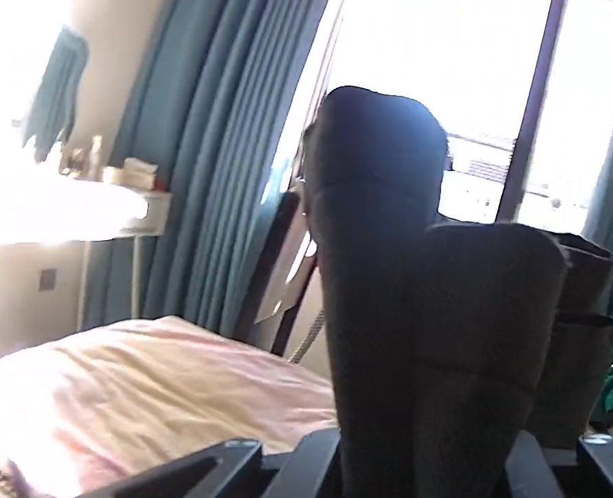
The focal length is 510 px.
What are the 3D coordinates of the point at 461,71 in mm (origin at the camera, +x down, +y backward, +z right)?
(-746, -1969, 611)

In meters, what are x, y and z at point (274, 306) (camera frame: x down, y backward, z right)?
(0.141, -1.273, -0.081)

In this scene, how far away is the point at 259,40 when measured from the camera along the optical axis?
200.5cm

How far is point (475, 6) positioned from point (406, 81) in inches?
17.71

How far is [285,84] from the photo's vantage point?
196.7 cm

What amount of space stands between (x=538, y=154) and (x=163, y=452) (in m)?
1.785

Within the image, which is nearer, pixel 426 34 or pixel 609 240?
pixel 609 240

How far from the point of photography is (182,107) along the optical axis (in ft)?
6.908

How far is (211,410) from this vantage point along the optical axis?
0.603m

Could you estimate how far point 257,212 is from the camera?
1964 millimetres

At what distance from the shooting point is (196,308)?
2.007 meters

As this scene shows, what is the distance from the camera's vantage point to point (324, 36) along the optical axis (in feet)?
6.730

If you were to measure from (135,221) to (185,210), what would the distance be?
0.237 m

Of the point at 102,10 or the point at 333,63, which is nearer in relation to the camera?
the point at 102,10

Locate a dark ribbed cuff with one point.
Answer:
(402, 283)

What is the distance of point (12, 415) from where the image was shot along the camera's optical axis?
50.3 centimetres

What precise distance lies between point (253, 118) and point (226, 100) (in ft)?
0.536
